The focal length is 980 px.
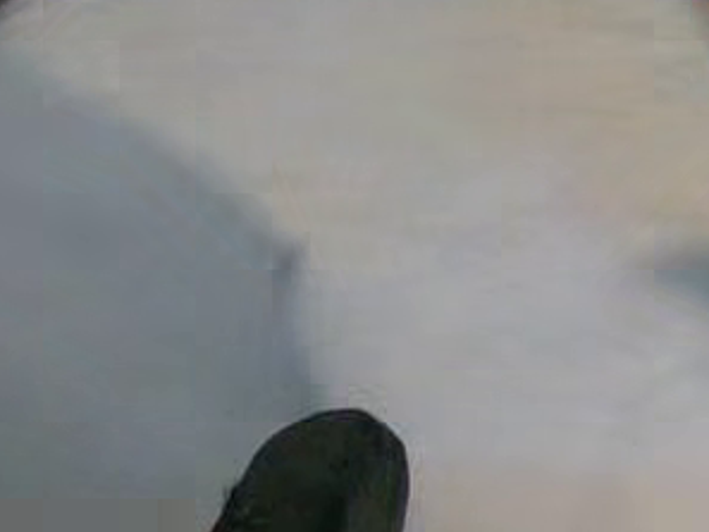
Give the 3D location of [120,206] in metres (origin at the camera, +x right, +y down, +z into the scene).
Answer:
(-0.072, -0.017, 0.325)

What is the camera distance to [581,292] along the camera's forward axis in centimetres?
43.0

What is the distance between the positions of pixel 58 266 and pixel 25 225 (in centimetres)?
1.7

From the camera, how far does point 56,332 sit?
0.820 ft

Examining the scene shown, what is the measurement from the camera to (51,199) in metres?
0.30

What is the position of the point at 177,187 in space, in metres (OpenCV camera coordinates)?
(-0.062, -0.027, 0.373)

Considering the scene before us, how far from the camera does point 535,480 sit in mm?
352

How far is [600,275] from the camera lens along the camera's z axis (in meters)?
0.43

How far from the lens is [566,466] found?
35.2 cm

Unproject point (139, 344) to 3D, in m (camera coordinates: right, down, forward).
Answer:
(-0.055, 0.022, 0.268)

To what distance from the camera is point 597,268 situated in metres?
0.44

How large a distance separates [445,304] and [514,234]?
5.6 cm

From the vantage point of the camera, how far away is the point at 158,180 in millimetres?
363

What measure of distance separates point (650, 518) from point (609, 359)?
0.276ft

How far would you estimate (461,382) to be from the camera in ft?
1.34
